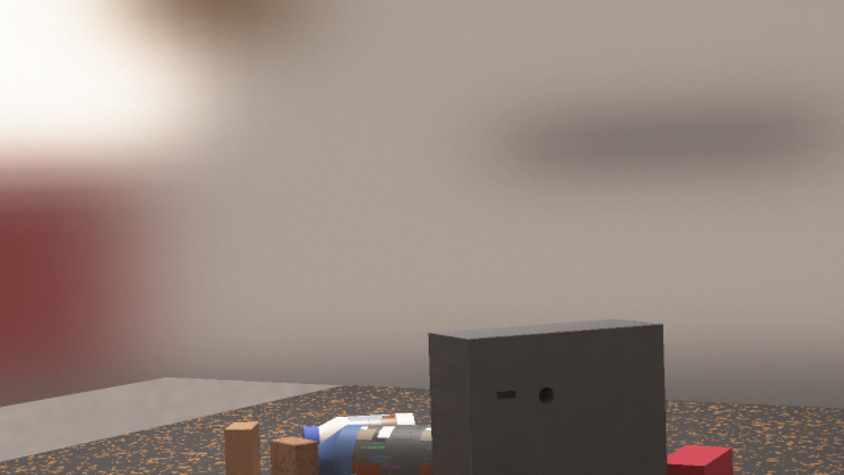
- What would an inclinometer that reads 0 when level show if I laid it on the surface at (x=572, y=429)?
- 90°.
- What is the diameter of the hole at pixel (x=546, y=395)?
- 11 mm.
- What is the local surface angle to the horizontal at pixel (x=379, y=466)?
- 76°.
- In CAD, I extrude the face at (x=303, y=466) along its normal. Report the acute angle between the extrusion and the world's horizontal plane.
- 0°.
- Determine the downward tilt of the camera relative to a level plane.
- 1°.
